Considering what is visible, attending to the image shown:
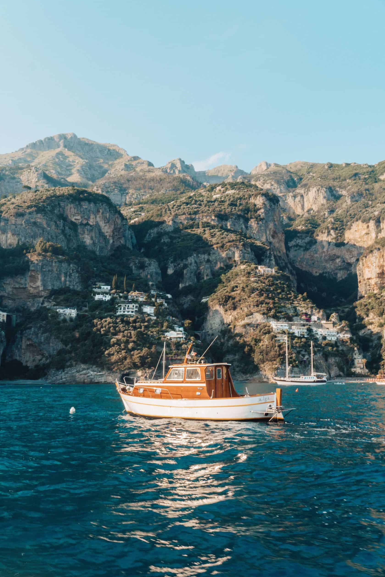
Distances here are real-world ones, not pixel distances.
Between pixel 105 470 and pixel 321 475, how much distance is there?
973cm

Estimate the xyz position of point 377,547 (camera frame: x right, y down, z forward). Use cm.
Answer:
(509, 715, 1223)

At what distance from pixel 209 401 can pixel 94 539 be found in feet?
73.4

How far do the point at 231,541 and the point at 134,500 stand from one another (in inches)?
189

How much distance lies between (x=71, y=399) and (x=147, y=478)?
43.9m

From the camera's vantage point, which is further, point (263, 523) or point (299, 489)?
point (299, 489)

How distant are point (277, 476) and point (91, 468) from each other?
28.1ft

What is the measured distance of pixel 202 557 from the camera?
38.5ft

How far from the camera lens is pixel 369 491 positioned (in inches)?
688

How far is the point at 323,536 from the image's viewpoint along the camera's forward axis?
13105 mm

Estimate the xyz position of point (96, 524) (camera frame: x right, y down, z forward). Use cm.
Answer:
(-301, 740, 1387)

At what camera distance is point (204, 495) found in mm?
17031

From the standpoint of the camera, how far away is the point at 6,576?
1070 centimetres

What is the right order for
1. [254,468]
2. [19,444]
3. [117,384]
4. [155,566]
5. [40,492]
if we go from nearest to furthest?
[155,566]
[40,492]
[254,468]
[19,444]
[117,384]

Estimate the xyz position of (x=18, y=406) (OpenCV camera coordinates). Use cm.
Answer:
(-1959, 1344, 5010)

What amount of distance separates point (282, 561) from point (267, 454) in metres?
12.6

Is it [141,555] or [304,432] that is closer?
[141,555]

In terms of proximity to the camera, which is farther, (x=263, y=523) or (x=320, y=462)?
(x=320, y=462)

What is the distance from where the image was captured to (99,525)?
13833mm

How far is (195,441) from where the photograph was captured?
2731 centimetres

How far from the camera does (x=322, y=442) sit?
88.2 ft

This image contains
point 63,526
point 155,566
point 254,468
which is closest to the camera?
point 155,566

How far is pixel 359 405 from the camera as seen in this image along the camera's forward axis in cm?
4924
